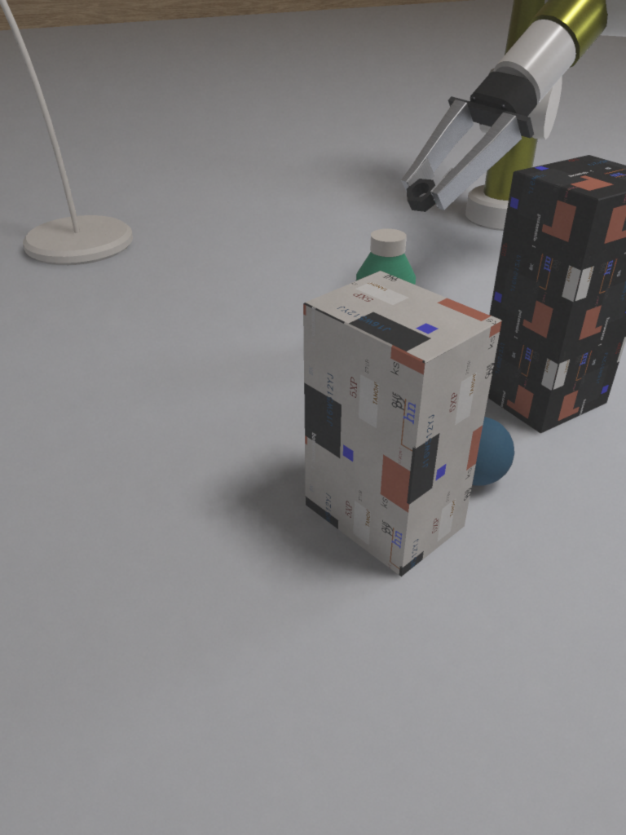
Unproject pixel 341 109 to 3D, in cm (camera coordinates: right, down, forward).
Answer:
(6.3, -68.7, 150.9)

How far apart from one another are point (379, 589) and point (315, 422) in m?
0.111

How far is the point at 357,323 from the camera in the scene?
36.5 cm

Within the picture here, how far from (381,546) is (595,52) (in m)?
2.320

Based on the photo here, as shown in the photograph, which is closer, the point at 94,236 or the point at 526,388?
the point at 526,388

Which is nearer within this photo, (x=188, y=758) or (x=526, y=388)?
(x=188, y=758)

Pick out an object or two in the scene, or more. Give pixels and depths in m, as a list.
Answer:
- nut [418,190]: 0.627 m

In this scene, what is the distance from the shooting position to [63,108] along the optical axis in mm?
1529

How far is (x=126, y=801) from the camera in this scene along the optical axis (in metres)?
0.317

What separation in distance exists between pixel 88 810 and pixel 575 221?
0.443 meters

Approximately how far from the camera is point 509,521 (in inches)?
18.32

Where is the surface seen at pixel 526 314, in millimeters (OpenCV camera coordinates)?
(163, -79, 517)

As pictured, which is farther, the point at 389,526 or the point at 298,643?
the point at 389,526

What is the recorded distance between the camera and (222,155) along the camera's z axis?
1.211 m

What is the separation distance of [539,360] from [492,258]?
0.349 m

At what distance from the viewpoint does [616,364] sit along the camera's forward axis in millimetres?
554

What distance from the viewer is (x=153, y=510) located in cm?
47.5

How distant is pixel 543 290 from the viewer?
1.626 ft
